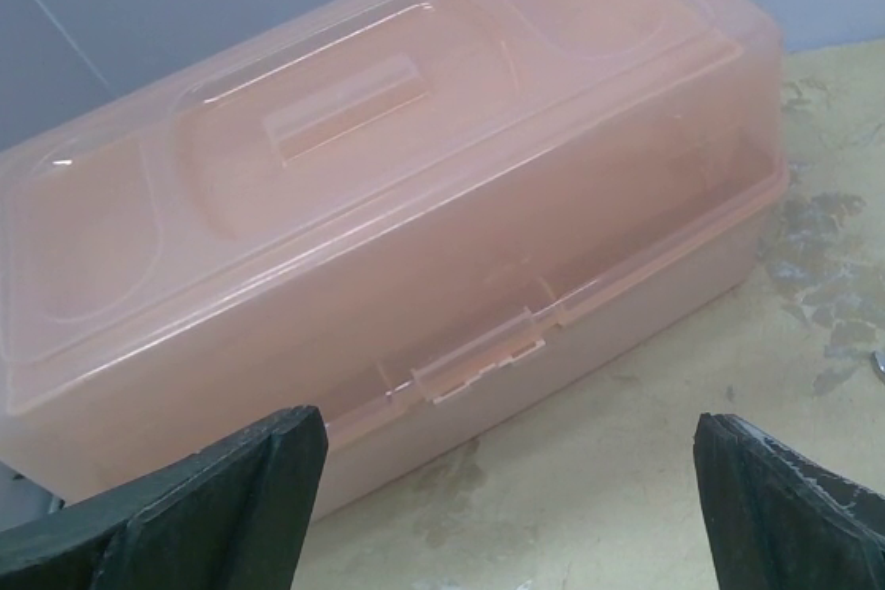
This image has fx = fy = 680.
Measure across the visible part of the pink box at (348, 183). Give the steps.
Real span ≈ 26.5 cm
Endpoints: (278, 28), (465, 439)
Span in the image = √((465 − 278)² + (439 − 28)²) = 452 px
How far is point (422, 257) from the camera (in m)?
0.305
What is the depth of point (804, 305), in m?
0.473
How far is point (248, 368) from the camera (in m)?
0.301
